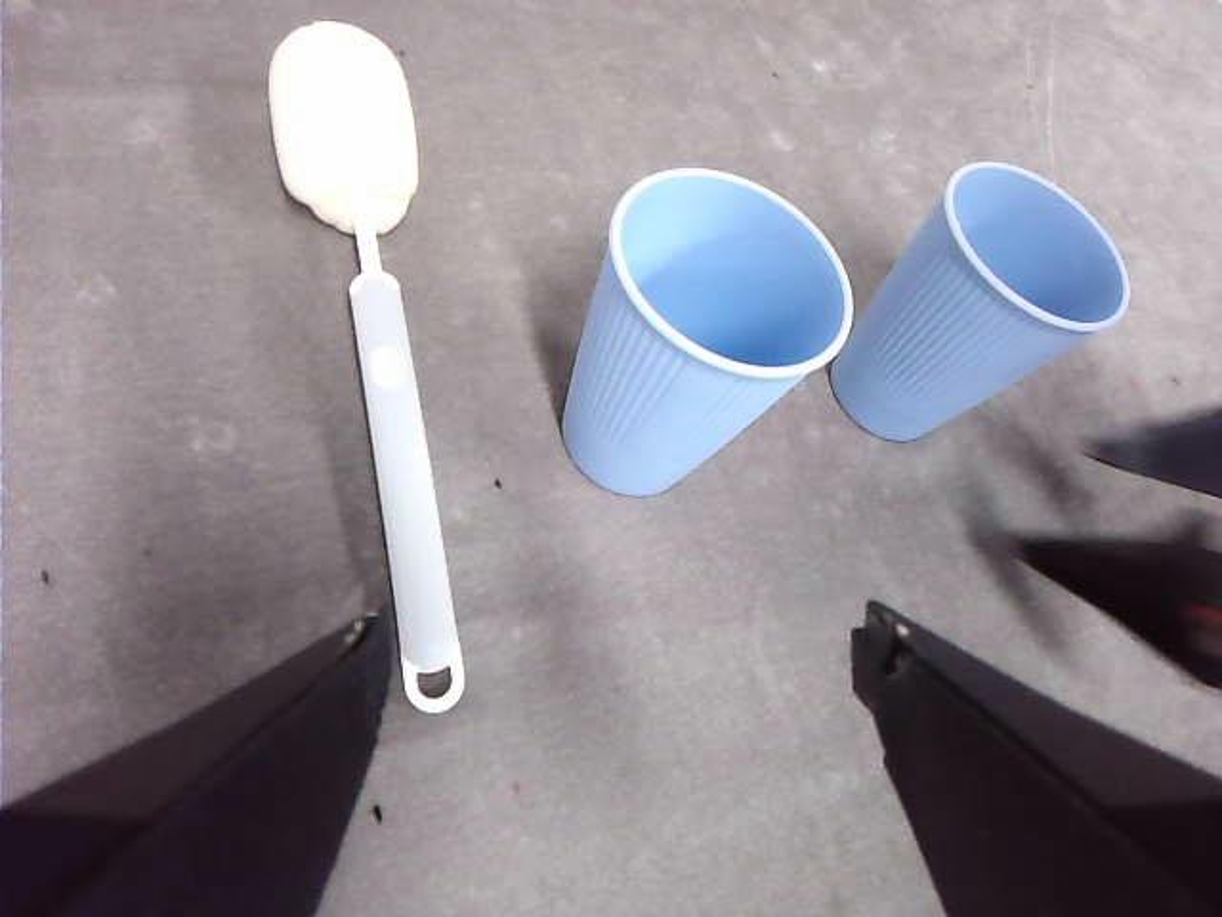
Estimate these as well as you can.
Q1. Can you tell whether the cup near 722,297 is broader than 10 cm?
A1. no

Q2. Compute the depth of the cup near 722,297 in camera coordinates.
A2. I'd say 32.5 cm.

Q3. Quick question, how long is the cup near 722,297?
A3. Around 11.0 cm long.

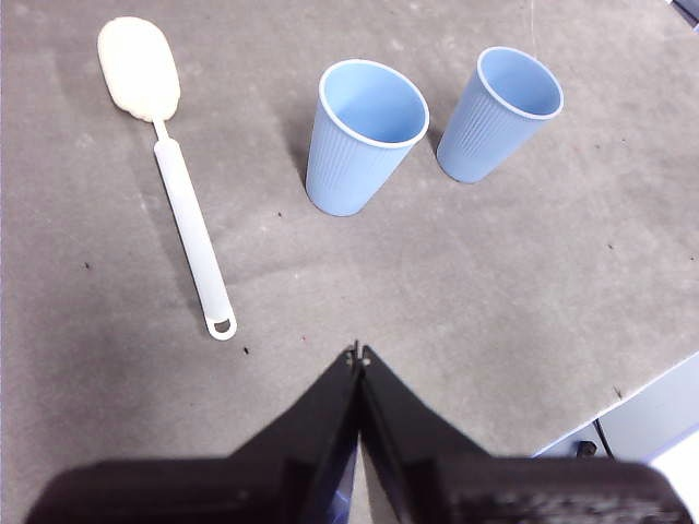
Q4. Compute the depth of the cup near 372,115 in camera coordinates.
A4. I'd say 40.4 cm.

